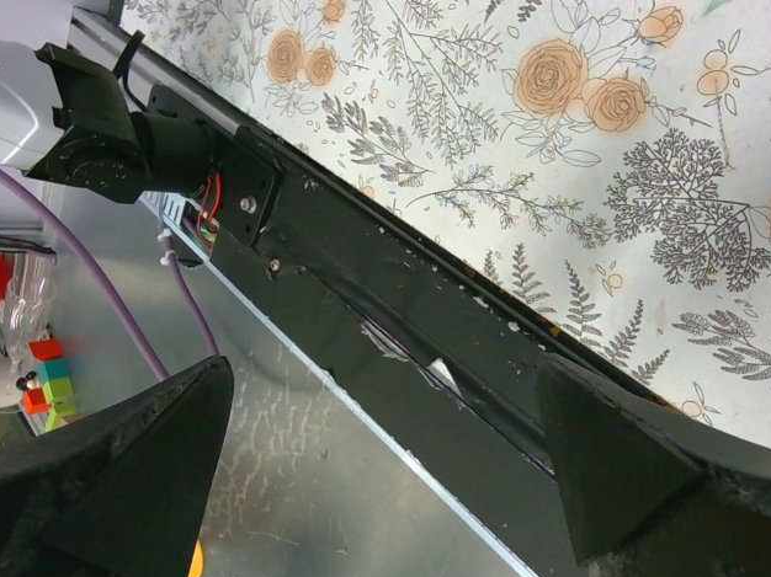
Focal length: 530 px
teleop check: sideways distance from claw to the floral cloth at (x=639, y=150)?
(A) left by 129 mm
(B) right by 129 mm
(B)
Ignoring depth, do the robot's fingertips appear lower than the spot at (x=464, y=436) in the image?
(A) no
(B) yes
(A)
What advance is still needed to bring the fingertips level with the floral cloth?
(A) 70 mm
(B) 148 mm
(B)
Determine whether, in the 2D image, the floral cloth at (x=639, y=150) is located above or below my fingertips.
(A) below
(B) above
(B)
